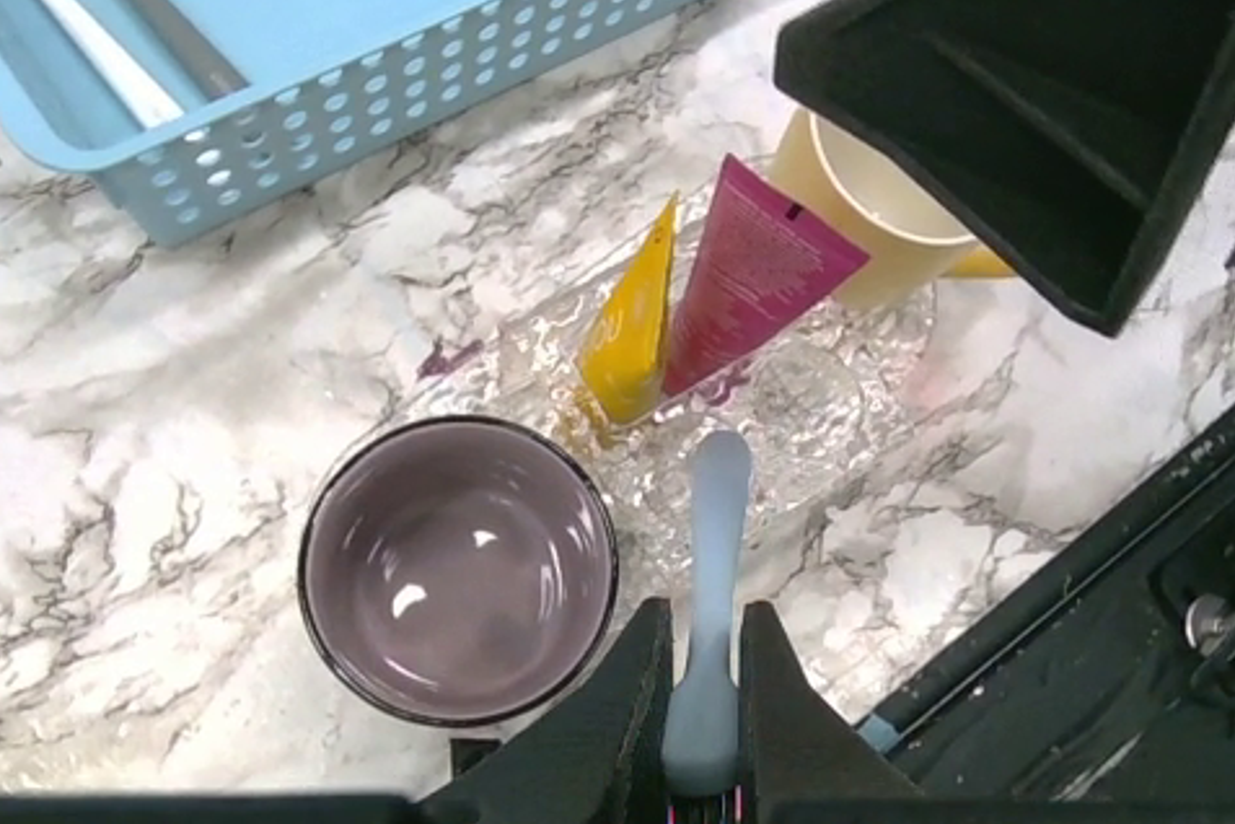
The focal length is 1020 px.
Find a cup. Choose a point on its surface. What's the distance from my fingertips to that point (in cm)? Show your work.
Where the fingertips would meet: at (710, 626), depth ~ 14.9 cm
Cup: at (456, 548), depth ~ 36.4 cm
Ahead = object depth - fingertip depth = 36.4 - 14.9 = 21.5 cm
Right of the fingertips ~ -10.1 cm
Down from the fingertips ~ -0.1 cm
Distance = sqrt(ahead**2 + right**2 + down**2) = sqrt(21.5**2 + (-10.1)**2 + (-0.1)**2) = 23.8 cm
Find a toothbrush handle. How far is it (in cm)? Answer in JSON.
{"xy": [117, 68], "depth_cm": 36.4}
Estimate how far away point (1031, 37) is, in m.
0.148
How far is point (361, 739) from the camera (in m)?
0.357
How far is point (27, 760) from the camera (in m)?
0.328
